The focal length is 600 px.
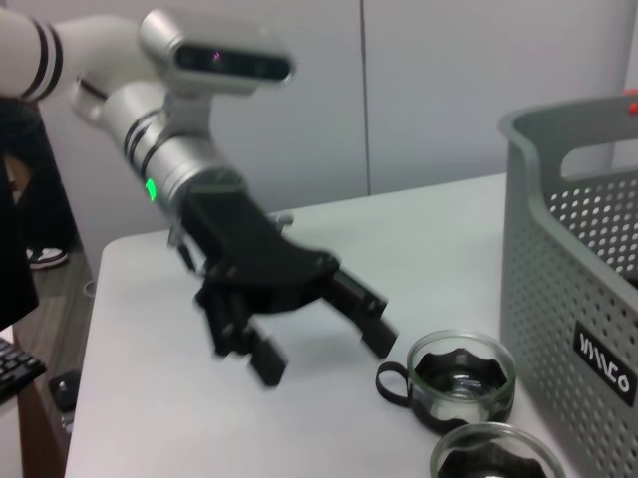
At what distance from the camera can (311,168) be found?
0.79 meters

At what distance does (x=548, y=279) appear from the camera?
39.7 cm

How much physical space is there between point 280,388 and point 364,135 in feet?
1.31

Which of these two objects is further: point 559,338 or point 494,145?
point 494,145

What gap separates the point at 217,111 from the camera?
0.73 metres

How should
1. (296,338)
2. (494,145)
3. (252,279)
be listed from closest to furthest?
(252,279), (296,338), (494,145)

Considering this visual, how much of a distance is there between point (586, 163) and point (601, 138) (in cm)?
42.0

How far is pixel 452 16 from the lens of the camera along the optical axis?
0.72 m

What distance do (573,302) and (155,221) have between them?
22.39 inches

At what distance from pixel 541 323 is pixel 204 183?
248 mm

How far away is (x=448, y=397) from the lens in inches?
16.04

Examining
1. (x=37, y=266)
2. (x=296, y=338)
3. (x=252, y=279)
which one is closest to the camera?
(x=252, y=279)

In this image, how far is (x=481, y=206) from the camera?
0.72 meters

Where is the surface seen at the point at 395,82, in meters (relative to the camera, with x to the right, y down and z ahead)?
(0.087, -0.199, 0.749)

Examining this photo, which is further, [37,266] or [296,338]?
[37,266]

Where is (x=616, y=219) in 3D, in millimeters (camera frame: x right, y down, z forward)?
(249, -20, 521)

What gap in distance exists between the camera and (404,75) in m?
0.75

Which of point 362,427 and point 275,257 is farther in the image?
point 362,427

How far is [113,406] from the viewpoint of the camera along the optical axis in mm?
477

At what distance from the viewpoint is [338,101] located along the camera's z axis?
0.75 metres

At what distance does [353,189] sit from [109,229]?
325mm

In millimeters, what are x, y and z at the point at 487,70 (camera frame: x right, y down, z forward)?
(205, -217, 765)

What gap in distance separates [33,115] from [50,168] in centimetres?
17.8
